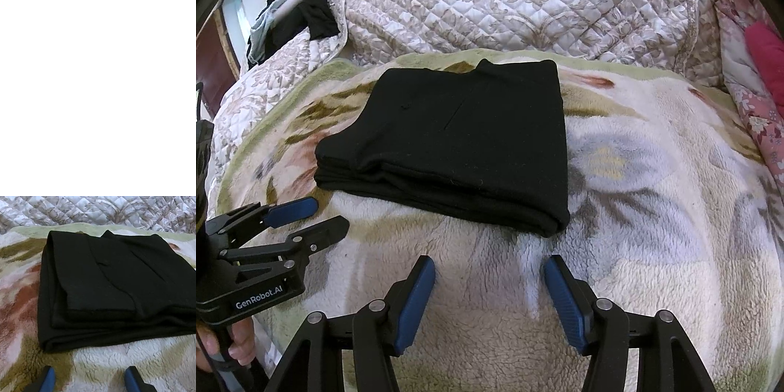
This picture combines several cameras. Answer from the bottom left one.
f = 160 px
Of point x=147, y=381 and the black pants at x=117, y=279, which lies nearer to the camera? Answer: point x=147, y=381
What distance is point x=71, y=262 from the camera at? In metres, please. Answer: 0.167 metres
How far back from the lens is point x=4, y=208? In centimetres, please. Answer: 32.0 centimetres
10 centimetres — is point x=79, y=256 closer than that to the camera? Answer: no
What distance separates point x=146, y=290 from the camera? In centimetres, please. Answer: 14.1 centimetres
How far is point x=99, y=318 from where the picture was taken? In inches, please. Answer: 4.4 inches
